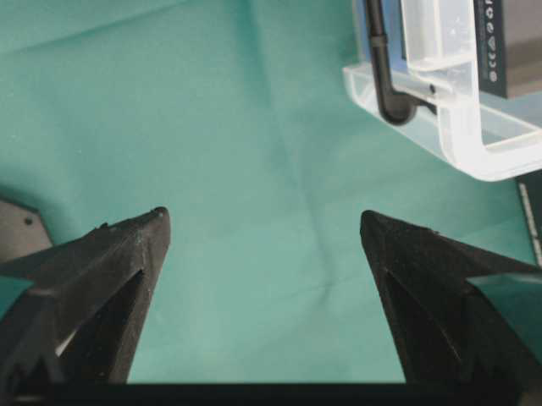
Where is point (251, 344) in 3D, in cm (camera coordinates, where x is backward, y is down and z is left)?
(-45.0, 12.2, 0.9)

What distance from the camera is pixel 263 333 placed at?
44.8cm

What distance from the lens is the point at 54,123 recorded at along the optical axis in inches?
14.07

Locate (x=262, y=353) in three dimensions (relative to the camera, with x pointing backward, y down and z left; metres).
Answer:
(-0.455, 0.131, -0.001)

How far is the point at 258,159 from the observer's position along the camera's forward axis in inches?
15.54

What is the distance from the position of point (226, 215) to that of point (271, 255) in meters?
0.050

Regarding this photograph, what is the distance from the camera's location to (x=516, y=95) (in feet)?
0.954

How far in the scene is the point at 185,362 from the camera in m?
0.443

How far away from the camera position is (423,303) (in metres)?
0.117

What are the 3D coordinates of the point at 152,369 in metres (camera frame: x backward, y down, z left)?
(-0.439, 0.139, 0.089)

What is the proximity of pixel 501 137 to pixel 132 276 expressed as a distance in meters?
0.211

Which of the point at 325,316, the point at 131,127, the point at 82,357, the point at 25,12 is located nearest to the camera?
the point at 82,357

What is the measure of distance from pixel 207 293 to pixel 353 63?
8.16 inches

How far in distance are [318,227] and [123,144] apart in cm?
16.1

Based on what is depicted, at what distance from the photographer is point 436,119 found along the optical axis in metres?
0.266

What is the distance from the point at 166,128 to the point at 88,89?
0.186ft

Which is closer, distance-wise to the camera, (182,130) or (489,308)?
(489,308)

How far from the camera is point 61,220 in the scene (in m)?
0.380

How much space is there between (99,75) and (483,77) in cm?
23.8

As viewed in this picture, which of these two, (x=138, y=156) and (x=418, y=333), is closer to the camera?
(x=418, y=333)

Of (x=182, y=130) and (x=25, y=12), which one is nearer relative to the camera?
(x=25, y=12)

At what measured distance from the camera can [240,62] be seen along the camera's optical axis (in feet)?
1.208

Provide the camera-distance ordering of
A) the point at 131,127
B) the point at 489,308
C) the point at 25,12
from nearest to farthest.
1. the point at 489,308
2. the point at 25,12
3. the point at 131,127
